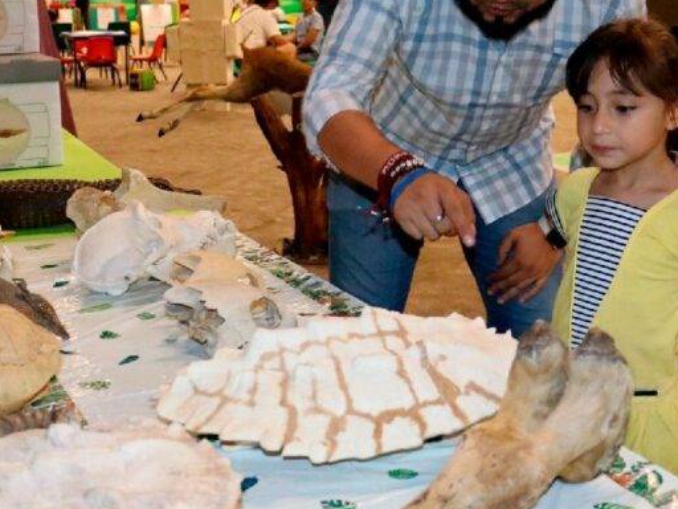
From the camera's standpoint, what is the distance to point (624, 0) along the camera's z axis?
1.97 meters

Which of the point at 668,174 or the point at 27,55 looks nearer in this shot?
the point at 668,174

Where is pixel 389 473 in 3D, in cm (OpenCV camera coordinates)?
(6, 25, 122)

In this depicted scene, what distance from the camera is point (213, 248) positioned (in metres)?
1.92

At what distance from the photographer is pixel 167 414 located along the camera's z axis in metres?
1.23

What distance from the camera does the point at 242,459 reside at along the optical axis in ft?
4.08

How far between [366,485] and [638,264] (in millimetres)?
696

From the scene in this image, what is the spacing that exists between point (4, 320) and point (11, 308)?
7 centimetres

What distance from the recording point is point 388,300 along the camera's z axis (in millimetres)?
2275

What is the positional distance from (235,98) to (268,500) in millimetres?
4078

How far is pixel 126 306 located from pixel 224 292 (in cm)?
34

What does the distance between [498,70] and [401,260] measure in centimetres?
48

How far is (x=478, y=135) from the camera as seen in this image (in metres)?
2.13

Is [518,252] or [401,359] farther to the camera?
[518,252]

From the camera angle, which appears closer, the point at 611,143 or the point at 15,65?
the point at 611,143

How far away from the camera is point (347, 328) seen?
131 cm

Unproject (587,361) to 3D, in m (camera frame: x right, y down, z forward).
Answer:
(0.26, 0.11, 1.13)

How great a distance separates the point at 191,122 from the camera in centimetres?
958

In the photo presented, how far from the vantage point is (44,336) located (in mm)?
1427

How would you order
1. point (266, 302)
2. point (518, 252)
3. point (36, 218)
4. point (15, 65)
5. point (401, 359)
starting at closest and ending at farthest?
point (401, 359) → point (266, 302) → point (518, 252) → point (36, 218) → point (15, 65)

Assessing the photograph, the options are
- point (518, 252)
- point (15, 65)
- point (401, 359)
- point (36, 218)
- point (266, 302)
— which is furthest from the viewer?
point (15, 65)

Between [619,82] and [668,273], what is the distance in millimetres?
304

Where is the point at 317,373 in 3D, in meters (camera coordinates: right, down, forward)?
(-0.02, 0.13, 1.23)
